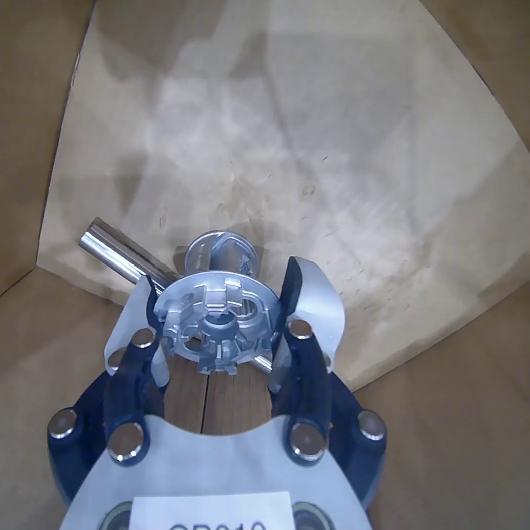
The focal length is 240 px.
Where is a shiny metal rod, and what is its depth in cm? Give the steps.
Pixel: (102, 242)
Edge pixels: (118, 273), (135, 249)
Size in the image = √((135 − 118)² + (273 − 249)²) = 29 px
Physical size ≈ 1.7 cm
Distance from the camera = focal length × physical size ÷ size in the image = 240 × 1.7 ÷ 29 = 14.1 cm
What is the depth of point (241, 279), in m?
0.096
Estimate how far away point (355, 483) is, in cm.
6.1
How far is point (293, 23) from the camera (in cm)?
9.1
